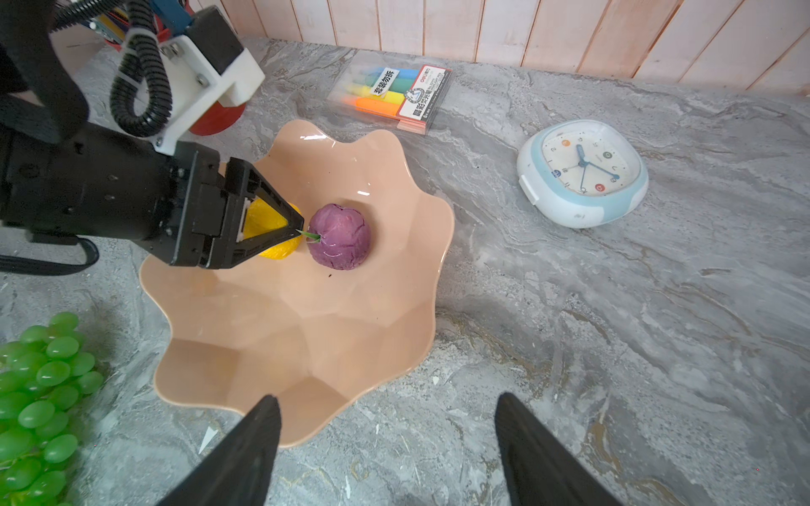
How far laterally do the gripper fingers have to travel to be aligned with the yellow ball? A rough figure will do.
Around 10cm to the left.
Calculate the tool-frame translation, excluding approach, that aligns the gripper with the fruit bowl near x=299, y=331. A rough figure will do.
Move the gripper 7cm to the left and 9cm down.
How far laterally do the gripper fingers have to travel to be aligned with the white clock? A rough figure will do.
Around 18cm to the right.
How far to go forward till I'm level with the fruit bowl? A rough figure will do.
About 14cm, forward only.
